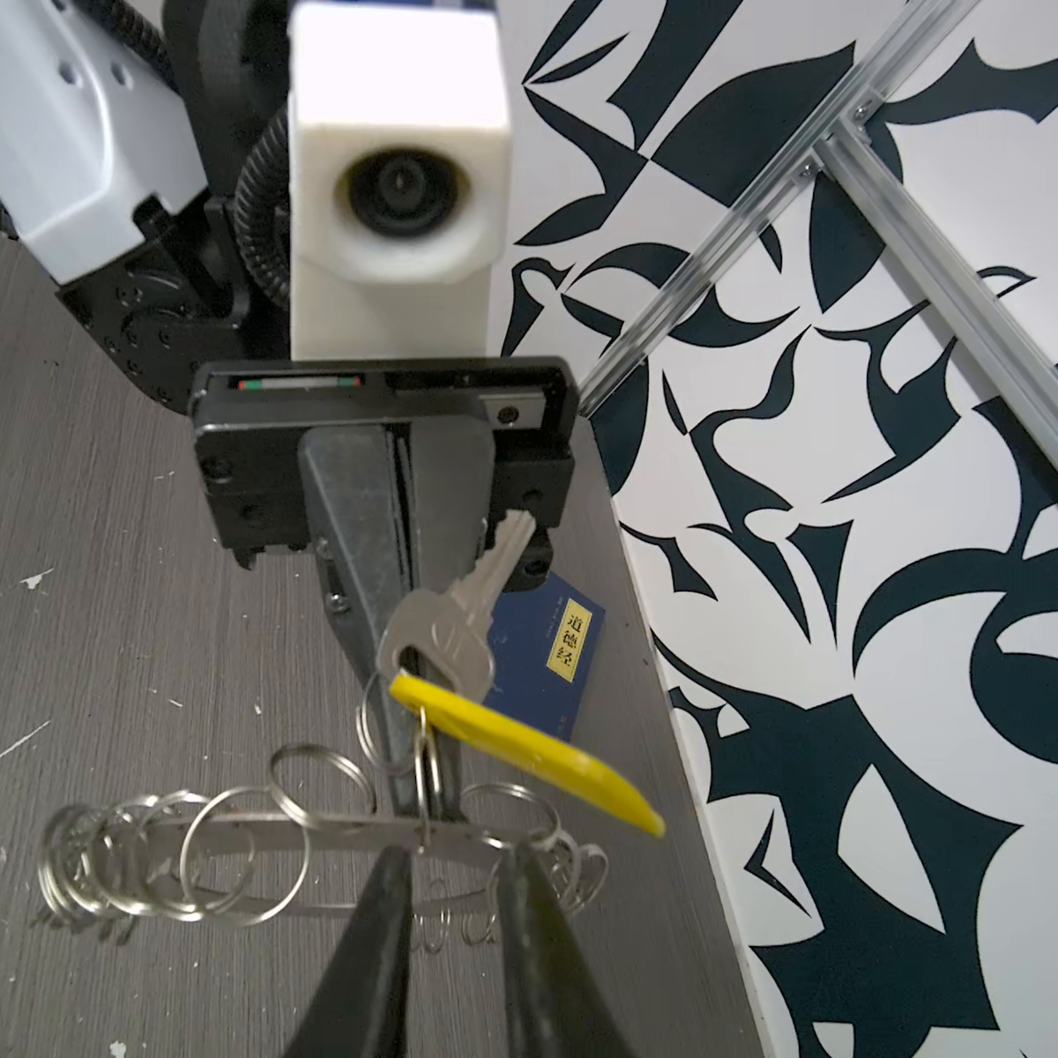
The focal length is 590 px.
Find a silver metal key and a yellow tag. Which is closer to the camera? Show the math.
Silver metal key: at (438, 626), depth: about 12.1 cm
Yellow tag: at (573, 629), depth: about 62.6 cm
Comparison: 12.1 < 62.6
Closer: silver metal key
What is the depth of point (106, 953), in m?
0.35
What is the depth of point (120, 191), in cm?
19.3
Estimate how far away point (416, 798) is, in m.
0.11
